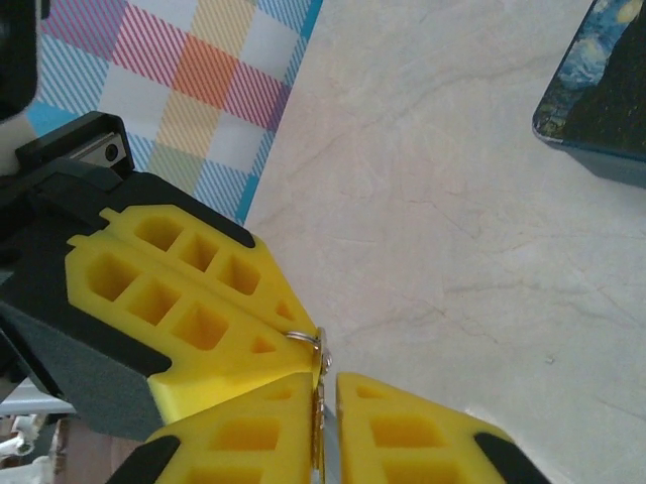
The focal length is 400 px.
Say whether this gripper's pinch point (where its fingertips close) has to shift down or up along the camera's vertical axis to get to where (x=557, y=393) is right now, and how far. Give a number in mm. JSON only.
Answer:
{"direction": "down", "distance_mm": 61}

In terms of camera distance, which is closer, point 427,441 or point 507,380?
point 427,441

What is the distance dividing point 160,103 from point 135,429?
2.037 feet

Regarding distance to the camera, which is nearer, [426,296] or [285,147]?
[426,296]

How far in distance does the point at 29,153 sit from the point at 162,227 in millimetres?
47

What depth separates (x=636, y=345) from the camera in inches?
8.80

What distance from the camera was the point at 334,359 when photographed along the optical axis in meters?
0.424

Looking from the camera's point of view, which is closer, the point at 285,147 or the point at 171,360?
the point at 171,360

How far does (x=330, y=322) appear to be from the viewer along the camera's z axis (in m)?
0.442

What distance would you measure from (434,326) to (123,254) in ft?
0.944

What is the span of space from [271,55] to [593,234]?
0.598 m

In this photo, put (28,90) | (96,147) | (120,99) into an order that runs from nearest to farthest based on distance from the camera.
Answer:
(28,90)
(96,147)
(120,99)

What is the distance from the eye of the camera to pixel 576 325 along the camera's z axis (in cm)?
24.9

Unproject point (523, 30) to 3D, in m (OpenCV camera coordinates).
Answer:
(0.170, -0.176, 0.325)

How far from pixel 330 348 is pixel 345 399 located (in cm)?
36.7

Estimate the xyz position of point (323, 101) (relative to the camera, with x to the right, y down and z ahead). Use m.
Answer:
(0.007, -0.199, 0.555)

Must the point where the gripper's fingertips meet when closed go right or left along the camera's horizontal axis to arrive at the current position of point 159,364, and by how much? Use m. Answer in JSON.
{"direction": "left", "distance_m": 0.034}

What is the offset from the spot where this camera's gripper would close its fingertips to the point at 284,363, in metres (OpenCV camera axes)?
(-0.010, -0.006, 0.001)

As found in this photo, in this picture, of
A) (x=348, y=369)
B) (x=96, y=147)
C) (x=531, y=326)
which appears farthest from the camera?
(x=348, y=369)

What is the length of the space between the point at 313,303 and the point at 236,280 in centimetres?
36.9

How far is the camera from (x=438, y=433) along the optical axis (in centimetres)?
6.5

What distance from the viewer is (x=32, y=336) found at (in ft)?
0.275

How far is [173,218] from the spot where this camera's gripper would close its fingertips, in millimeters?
60

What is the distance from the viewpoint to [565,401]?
0.805 feet

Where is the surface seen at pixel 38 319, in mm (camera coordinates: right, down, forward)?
(-56, 15, 79)

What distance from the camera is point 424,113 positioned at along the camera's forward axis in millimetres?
395

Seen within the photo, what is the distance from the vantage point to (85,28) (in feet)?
1.787
